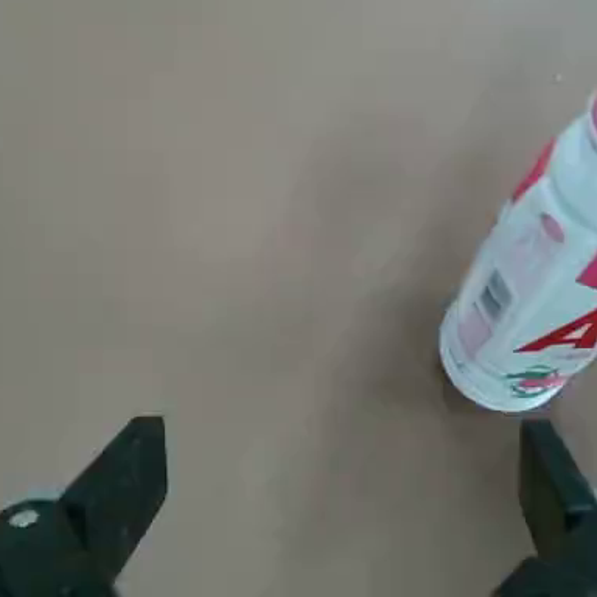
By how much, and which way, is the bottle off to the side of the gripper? Roughly 6.9 centimeters to the right for the bottle.
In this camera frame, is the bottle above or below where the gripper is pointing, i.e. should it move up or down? Up from the camera's view.
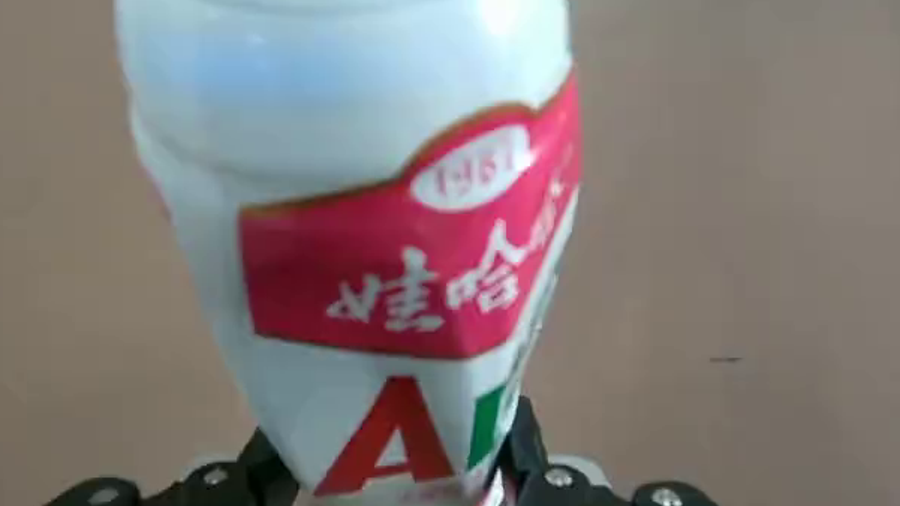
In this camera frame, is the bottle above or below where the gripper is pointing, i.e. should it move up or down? Up from the camera's view.
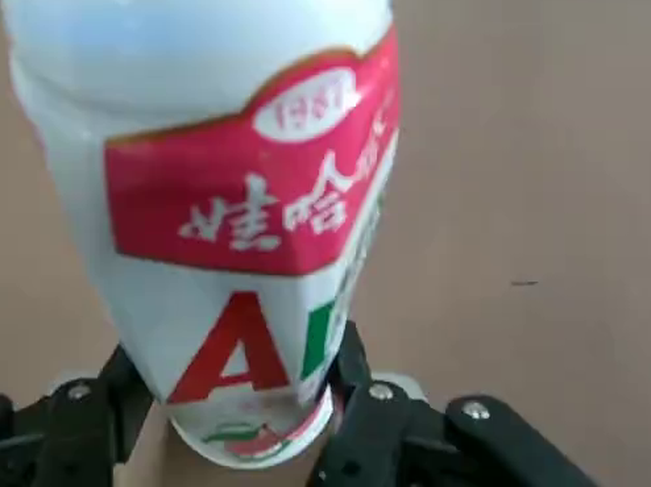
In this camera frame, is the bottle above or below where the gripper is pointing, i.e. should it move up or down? Up from the camera's view.
